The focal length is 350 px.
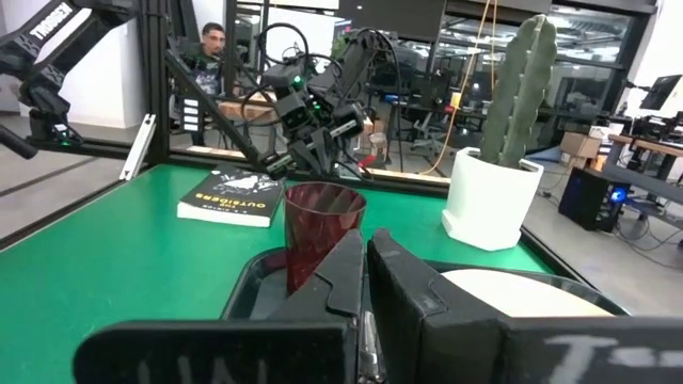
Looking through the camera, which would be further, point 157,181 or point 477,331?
point 157,181

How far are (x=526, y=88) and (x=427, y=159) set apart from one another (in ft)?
14.29

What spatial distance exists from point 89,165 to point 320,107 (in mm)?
530

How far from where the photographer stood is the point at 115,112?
156.54 inches

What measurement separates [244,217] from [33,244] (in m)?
0.26

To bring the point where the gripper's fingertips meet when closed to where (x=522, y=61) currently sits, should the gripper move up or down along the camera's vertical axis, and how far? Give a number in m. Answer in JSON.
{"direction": "up", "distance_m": 0.205}

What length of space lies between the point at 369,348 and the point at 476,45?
5.14 m

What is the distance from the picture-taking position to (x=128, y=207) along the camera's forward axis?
548 mm

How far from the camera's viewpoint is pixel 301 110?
0.57 m

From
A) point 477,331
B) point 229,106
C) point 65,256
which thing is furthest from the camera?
point 229,106

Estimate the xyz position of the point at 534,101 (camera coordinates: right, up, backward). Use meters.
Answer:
(0.290, 0.134, -0.515)

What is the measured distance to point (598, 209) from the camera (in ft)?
11.07

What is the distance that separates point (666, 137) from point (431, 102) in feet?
7.88

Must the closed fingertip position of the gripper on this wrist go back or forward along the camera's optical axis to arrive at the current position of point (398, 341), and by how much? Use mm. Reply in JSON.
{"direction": "back", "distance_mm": 36}

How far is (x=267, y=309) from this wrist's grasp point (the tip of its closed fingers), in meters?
0.29

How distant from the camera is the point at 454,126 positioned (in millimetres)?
4746

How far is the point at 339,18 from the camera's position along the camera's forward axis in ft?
15.38

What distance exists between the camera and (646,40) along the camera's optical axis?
4.53 m

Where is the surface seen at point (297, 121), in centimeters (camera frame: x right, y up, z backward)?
(-7.1, 11.8, -58.1)

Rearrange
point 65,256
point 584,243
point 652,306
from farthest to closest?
point 584,243
point 652,306
point 65,256

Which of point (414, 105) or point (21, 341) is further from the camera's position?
point (414, 105)

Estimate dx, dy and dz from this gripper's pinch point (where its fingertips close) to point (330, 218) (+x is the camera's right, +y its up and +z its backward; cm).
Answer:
(-2.0, -0.7, -22.8)

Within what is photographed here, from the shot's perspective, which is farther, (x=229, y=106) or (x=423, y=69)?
(x=423, y=69)

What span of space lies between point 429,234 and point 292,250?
12.39 inches

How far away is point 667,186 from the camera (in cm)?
298.3

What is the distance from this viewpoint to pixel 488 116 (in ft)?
1.84

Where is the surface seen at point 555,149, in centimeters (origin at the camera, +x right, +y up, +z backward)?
(326.5, 62.9, -521.7)
